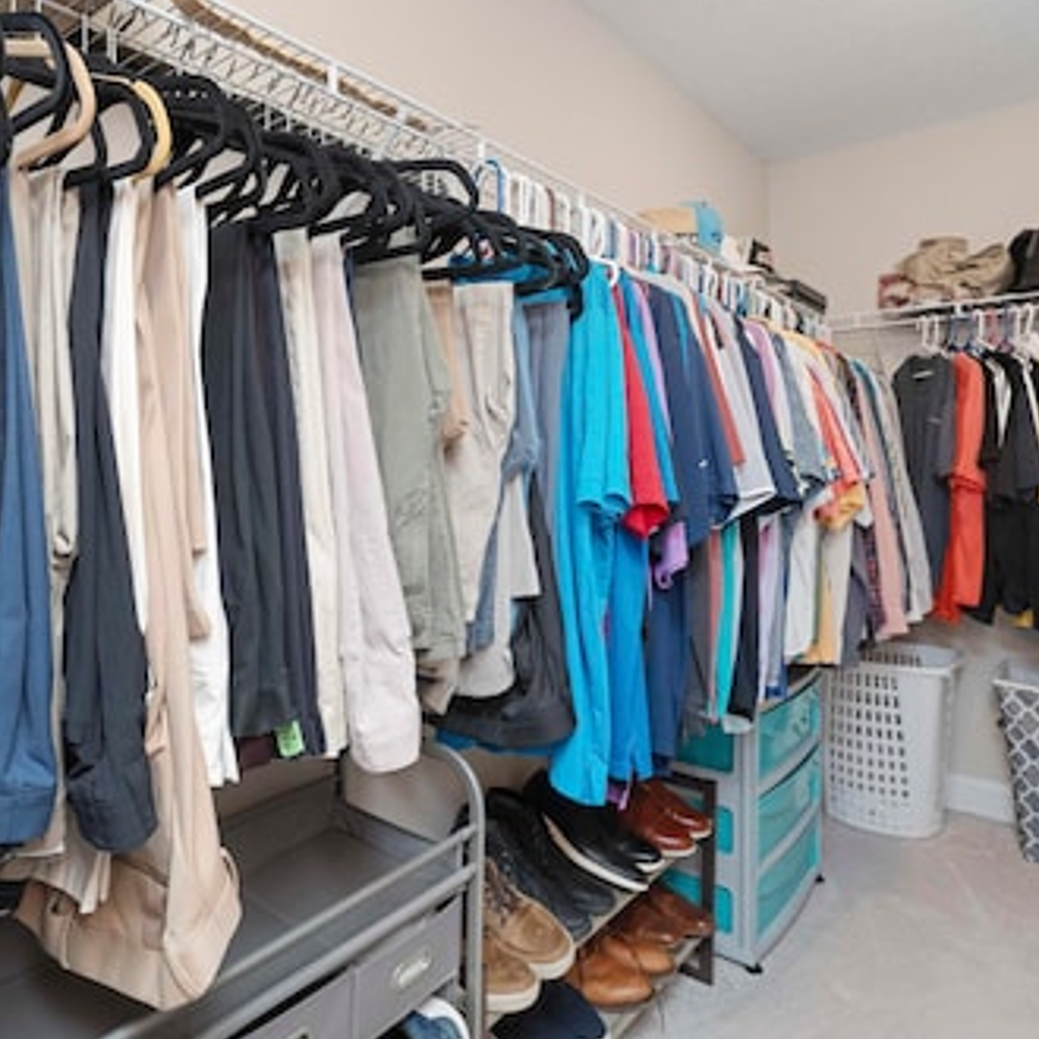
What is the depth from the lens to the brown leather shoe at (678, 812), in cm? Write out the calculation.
Opposite edges: (636, 788), (713, 829)
Physical size parallel to the image plane ≈ 21.2 cm
Apparent size = √((713 - 636)² + (829 - 788)²) = 87 px
Focal length ≈ 800 px
Distance = focal length × physical size / apparent size = 800 × 21.2 / 87 = 194.9 cm
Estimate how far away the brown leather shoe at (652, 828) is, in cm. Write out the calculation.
Opposite edges: (626, 800), (691, 854)
Physical size parallel to the image plane ≈ 19.5 cm
Apparent size = √((691 - 626)² + (854 - 800)²) = 85 px
Distance = focal length × physical size / apparent size = 800 × 19.5 / 85 = 183.5 cm
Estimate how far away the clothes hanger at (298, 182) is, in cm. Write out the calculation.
Opposite edges: (297, 132), (297, 228)
Physical size parallel to the image plane ≈ 10.3 cm
Apparent size = 228 - 132 = 96 px
Distance = focal length × physical size / apparent size = 800 × 10.3 / 96 = 85.8 cm
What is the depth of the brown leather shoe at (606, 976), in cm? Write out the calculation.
Opposite edges: (579, 952), (651, 996)
Physical size parallel to the image plane ≈ 18.0 cm
Apparent size = √((651 - 579)² + (996 - 952)²) = 84 px
Distance = focal length × physical size / apparent size = 800 × 18.0 / 84 = 171.4 cm
